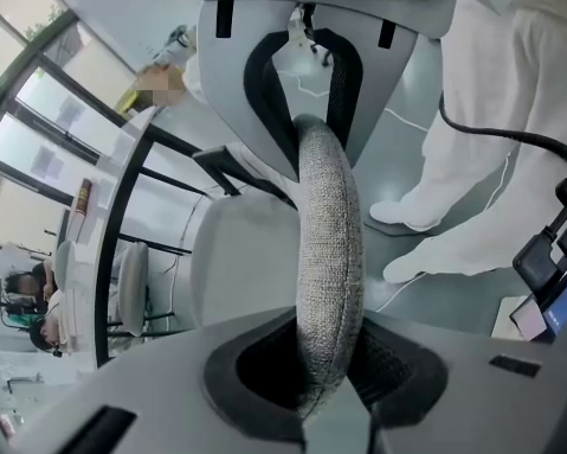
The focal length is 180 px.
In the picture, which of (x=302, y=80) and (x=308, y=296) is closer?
(x=308, y=296)

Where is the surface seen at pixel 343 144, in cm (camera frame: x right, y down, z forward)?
(3.3, -4.7, 9.0)

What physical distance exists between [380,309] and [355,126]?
83.1 centimetres

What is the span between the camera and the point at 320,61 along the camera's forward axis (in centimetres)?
127.6

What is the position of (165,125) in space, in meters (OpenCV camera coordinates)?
(-1.868, -1.501, 2.351)

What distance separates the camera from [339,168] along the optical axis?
8.4cm

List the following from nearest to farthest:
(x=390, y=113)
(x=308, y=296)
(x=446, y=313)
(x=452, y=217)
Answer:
(x=308, y=296) < (x=446, y=313) < (x=452, y=217) < (x=390, y=113)

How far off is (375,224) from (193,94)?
218.4 cm

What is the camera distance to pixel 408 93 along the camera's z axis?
0.819 meters

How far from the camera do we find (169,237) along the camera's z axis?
1408 millimetres

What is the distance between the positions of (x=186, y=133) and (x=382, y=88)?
2427mm

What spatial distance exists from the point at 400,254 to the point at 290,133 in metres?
0.821

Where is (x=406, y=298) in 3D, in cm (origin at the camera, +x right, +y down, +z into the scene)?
(52.8, 32.6, 64.2)

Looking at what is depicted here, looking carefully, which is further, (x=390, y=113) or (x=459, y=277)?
(x=390, y=113)

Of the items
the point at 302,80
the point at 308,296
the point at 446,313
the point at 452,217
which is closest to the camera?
the point at 308,296

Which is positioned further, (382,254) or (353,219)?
(382,254)

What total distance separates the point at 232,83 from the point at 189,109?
9.392 feet

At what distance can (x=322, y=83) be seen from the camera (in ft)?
3.802

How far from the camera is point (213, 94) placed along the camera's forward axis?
0.067m

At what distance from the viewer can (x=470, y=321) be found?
0.475 meters

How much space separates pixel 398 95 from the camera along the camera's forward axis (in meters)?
0.848

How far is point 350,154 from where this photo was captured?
3.78 inches

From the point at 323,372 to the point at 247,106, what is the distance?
0.418 feet
